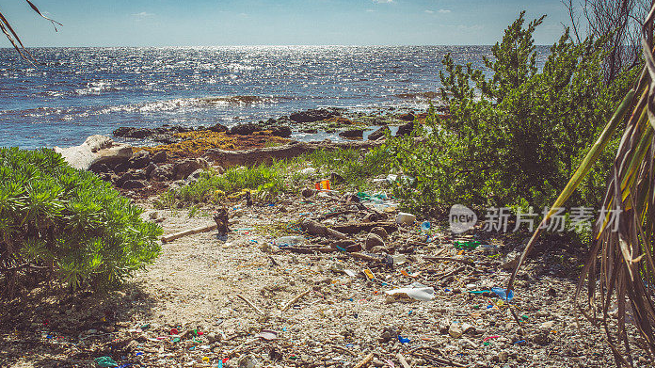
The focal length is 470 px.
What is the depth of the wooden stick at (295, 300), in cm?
416.4
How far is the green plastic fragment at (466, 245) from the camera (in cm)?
504.3
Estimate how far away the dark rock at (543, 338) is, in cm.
333.5
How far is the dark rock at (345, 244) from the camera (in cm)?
531.2
